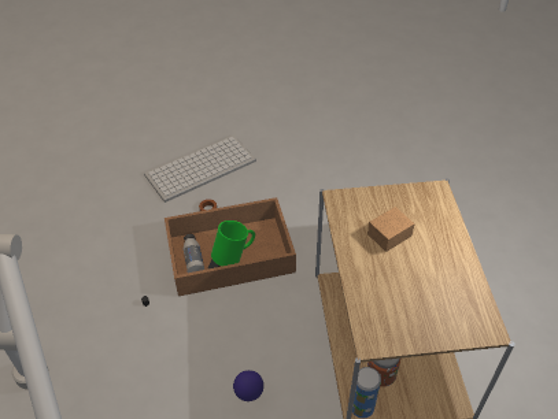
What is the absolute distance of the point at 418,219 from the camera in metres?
1.36

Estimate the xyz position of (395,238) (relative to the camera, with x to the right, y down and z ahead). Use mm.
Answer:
(232, 59, 1290)

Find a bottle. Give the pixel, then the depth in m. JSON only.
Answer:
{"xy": [192, 254], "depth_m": 1.645}

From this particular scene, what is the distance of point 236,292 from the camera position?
1.62 meters

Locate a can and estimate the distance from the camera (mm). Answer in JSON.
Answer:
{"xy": [366, 392], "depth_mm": 1294}

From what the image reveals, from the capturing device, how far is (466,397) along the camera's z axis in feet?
4.64

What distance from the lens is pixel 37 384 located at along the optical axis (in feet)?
3.93

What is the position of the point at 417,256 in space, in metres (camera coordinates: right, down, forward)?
(0.277, 0.095, 1.294)

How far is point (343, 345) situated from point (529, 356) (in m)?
0.43

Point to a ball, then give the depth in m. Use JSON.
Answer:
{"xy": [248, 385], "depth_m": 1.382}

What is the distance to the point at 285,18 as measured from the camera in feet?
8.08

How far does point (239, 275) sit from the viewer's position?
1612 mm

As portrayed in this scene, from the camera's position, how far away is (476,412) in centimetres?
136.1

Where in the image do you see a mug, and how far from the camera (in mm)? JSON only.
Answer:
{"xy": [231, 248], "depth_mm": 1609}

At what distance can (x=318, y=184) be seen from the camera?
73.72 inches

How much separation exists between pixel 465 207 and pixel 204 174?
2.436ft
